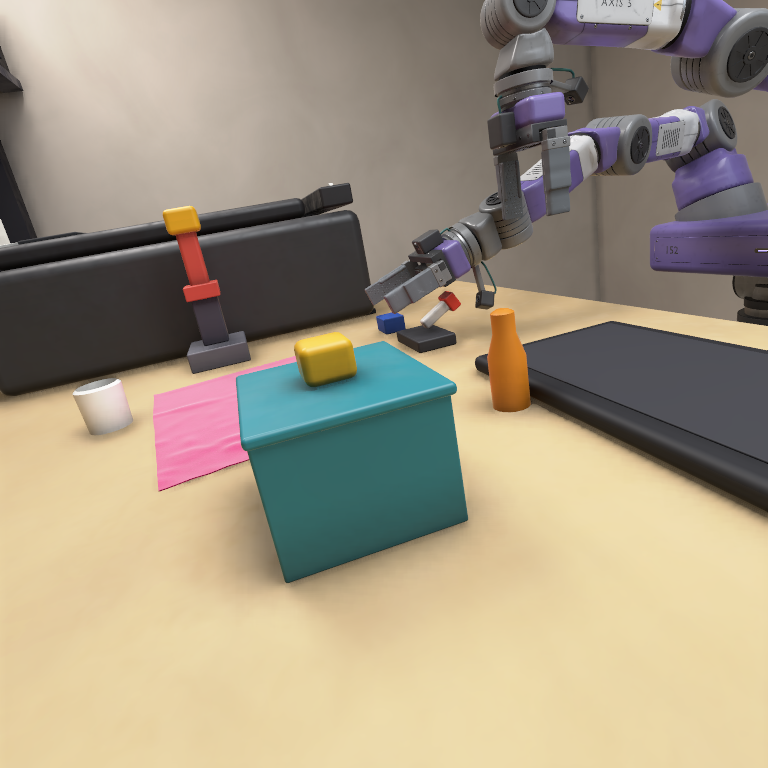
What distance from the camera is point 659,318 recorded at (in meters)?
0.677

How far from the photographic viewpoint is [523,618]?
0.793 feet

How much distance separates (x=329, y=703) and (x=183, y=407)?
52.0 cm

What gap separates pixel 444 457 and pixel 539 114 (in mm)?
473

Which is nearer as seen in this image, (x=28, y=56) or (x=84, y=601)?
(x=84, y=601)

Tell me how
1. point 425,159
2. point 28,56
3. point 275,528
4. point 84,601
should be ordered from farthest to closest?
point 425,159 > point 28,56 > point 84,601 > point 275,528

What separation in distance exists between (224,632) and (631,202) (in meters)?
2.470

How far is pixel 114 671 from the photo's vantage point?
25.5 centimetres

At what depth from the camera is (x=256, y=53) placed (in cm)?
185.6

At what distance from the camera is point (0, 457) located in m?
0.611

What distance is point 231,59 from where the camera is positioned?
6.030 ft

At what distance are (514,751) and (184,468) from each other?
1.256ft

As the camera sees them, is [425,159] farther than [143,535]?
Yes

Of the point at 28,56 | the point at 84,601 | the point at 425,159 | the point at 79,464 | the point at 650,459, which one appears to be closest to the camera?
the point at 84,601

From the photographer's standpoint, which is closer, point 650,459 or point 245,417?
point 245,417

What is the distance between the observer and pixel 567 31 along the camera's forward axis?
23.21 inches

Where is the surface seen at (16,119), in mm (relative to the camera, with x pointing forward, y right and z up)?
(1700, -1246, 897)

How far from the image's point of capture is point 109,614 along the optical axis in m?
0.298

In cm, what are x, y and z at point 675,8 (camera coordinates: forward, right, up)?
(58.9, 34.3, 44.1)

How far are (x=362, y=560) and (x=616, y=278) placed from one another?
2.488 meters

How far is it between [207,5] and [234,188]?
60.7 cm

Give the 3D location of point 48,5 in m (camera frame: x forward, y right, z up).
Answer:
(1.650, -1.104, 1.245)

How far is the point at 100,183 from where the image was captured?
1816 millimetres
